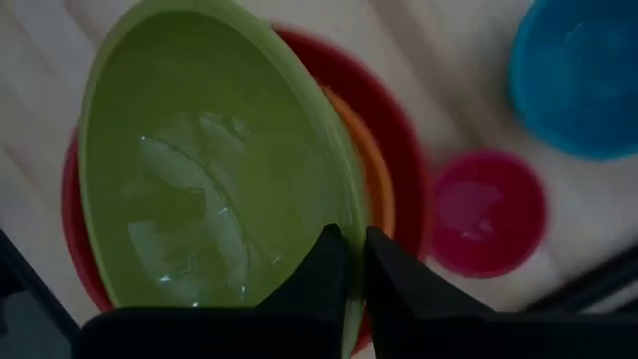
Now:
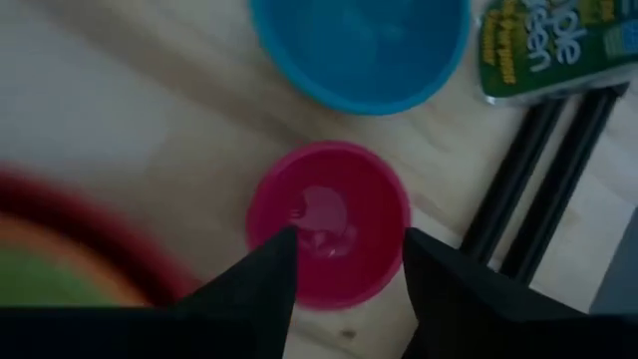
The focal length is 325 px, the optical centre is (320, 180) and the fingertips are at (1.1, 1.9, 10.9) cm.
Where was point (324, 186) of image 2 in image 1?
[491, 185]
